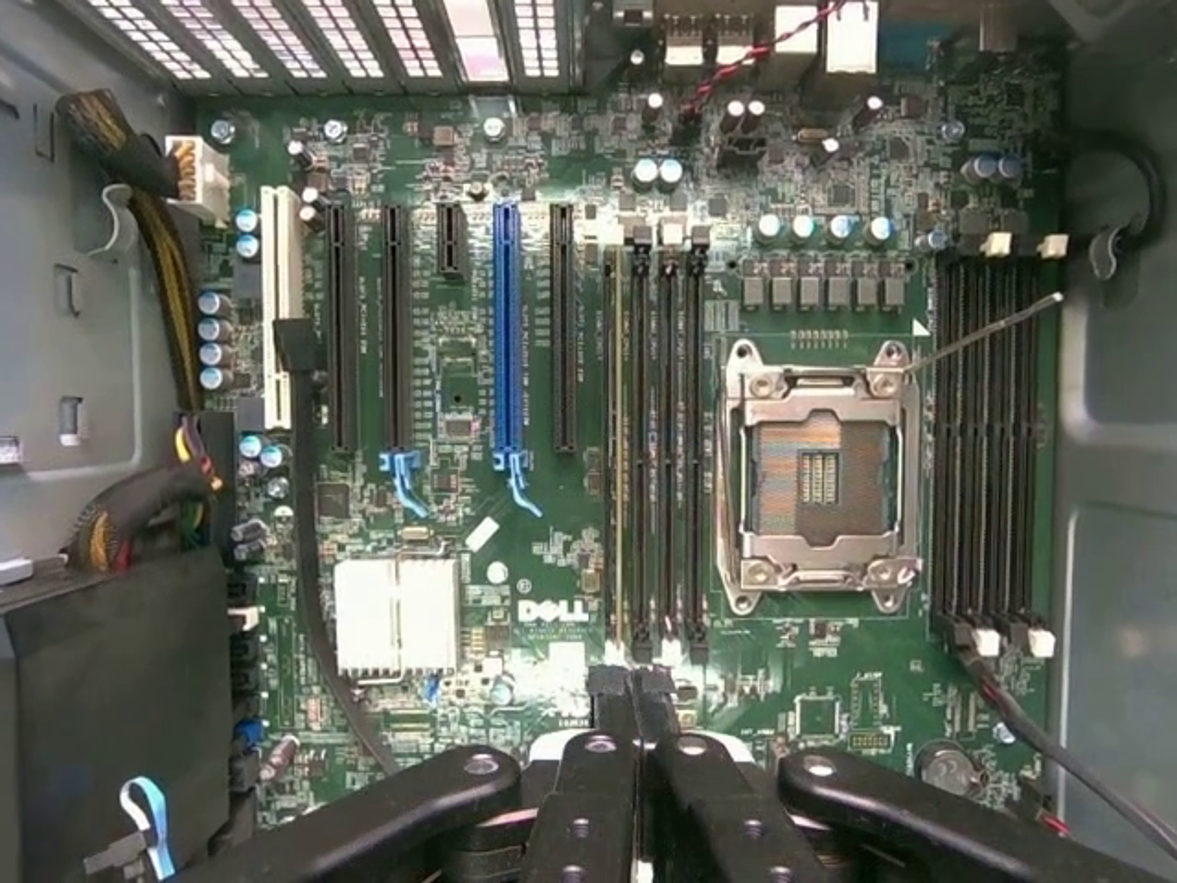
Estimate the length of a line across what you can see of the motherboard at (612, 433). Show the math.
Actual size ≈ 30.5 cm
Edges: (242, 443), (1053, 422)
Size in pixels = √((1053 - 242)² + (443 - 422)²) = 811 px
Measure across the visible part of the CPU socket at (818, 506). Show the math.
Actual size ≈ 8.4 cm
Edges: (818, 366), (818, 591)
Size in pixels = 591 - 366 = 225 px
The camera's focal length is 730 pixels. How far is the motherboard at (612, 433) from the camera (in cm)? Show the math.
Depth = focal length × actual size / size in pixels = 730 × 30.5 / 811 = 27.5 cm
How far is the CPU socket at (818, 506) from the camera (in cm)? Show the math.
Depth = focal length × actual size / size in pixels = 730 × 8.4 / 225 = 27.3 cm
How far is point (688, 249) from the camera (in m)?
0.265
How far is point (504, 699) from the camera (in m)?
0.276
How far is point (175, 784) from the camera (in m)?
0.217
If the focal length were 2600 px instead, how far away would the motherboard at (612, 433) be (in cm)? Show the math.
Depth = focal length × actual size / size in pixels = 2600 × 30.5 / 811 = 97.8 cm
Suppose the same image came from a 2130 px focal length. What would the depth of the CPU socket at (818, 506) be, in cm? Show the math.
Depth = focal length × actual size / size in pixels = 2130 × 8.4 / 225 = 79.5 cm
